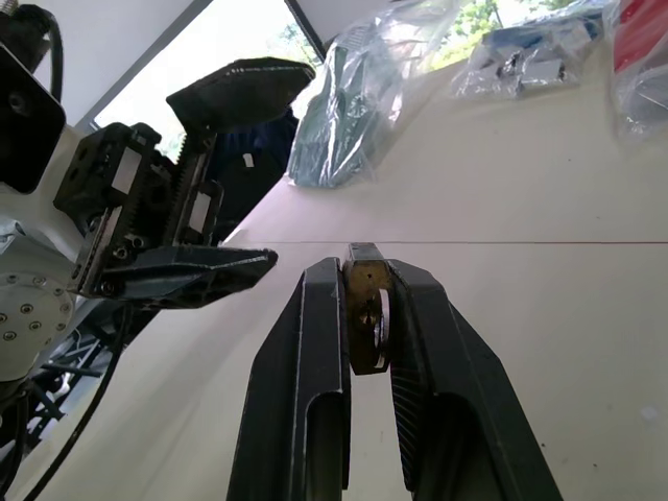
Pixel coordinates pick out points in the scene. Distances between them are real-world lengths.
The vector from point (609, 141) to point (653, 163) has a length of 44mm.
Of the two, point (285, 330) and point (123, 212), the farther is point (123, 212).
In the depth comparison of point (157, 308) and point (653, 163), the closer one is point (157, 308).
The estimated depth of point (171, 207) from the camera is 175mm.
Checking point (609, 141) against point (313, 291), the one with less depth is point (313, 291).
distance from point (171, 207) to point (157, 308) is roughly 49mm
